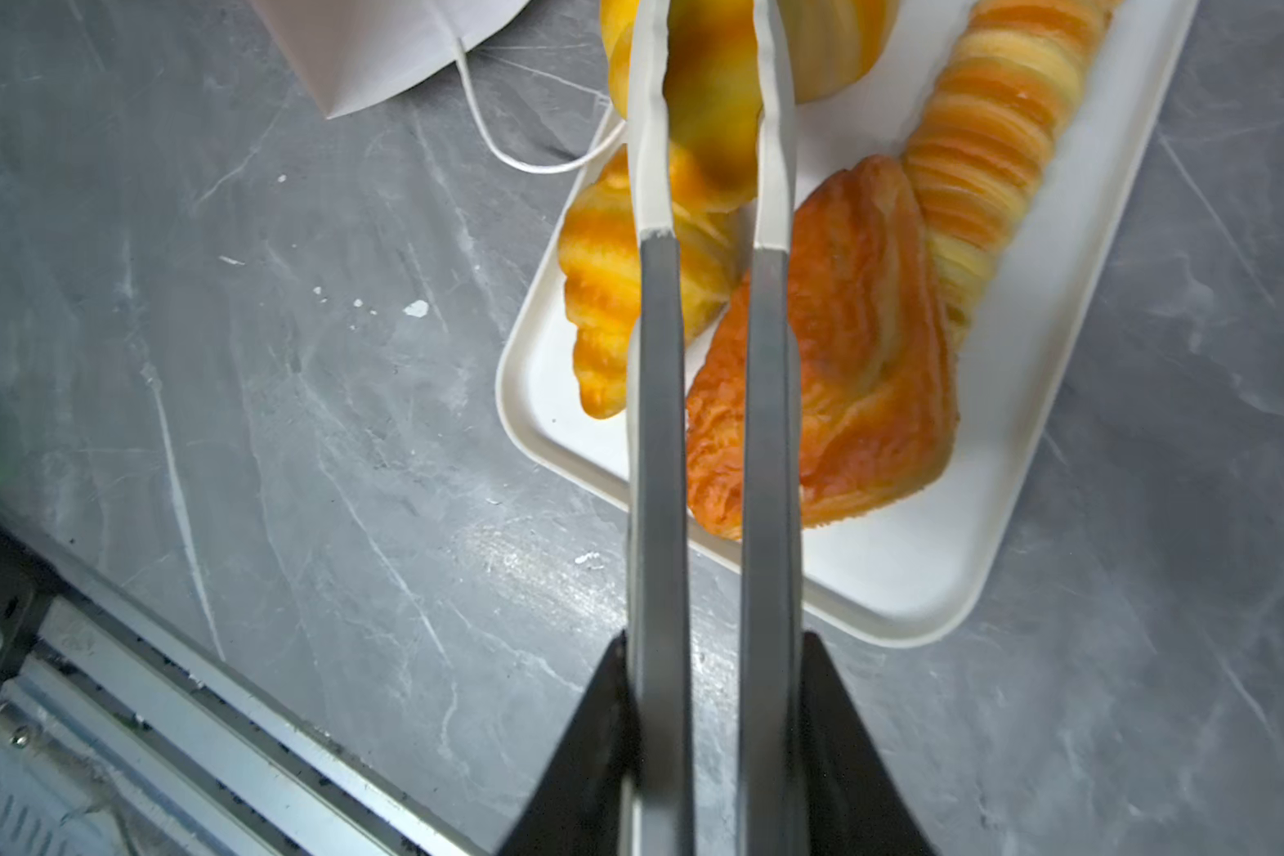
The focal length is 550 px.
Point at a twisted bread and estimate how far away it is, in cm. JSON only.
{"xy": [1008, 87], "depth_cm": 21.0}
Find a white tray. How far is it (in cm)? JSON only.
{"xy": [899, 564], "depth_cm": 22.3}
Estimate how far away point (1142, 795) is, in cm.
19.9
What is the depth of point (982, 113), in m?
0.210
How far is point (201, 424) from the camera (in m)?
0.300
